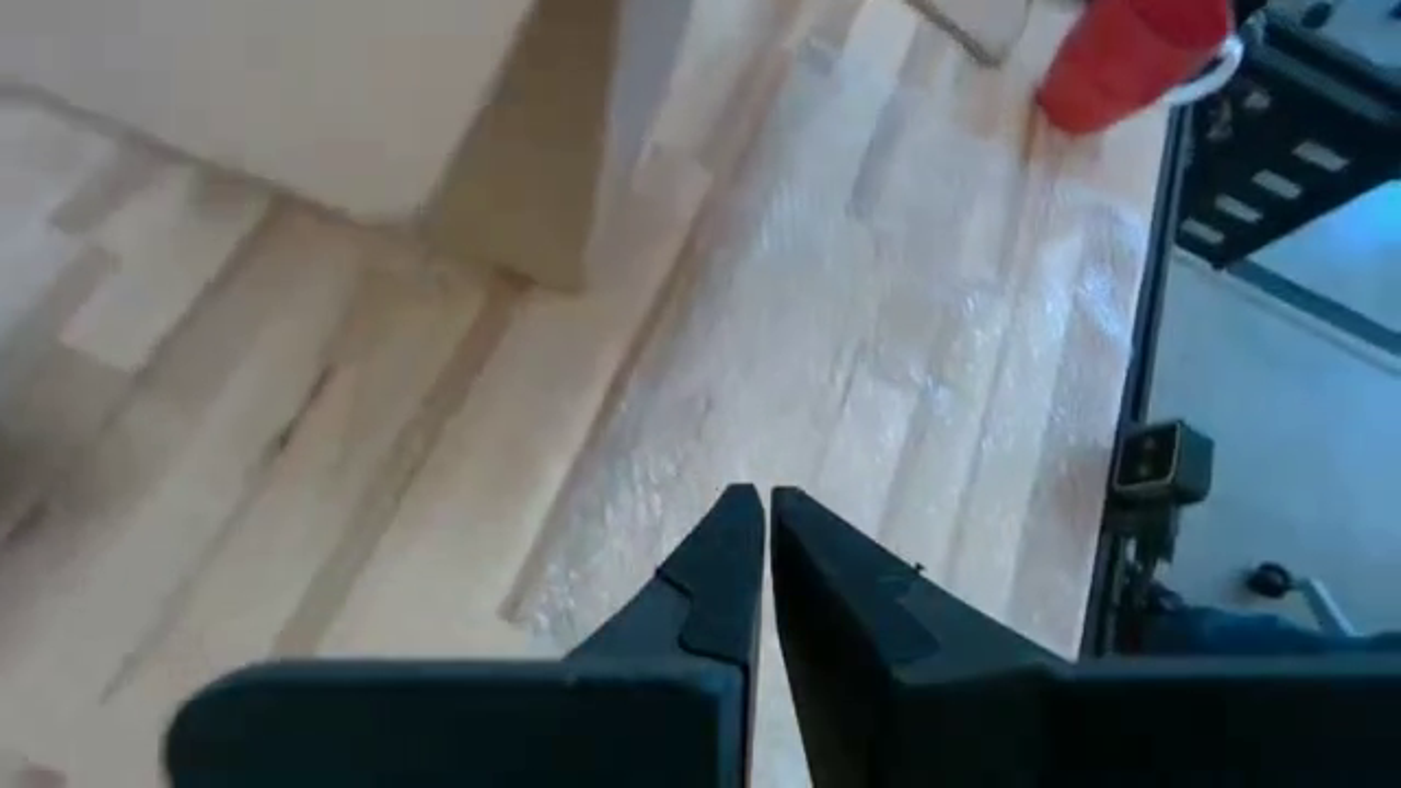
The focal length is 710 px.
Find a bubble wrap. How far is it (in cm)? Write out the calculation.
Location: (883, 364)
Opposite edges: (657, 330), (1099, 505)
Apparent size = √((1099 - 657)² + (505 - 330)²) = 475 px
Actual size ≈ 30.3 cm
Depth = focal length · actual size / apparent size = 710 · 30.3 / 475 = 45.3 cm
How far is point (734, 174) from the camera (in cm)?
47.7
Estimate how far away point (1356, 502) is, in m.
1.478
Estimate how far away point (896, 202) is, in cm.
49.8
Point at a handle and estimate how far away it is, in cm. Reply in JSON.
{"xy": [1209, 84], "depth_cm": 51.1}
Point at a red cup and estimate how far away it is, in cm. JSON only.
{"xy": [1141, 42], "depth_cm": 47.4}
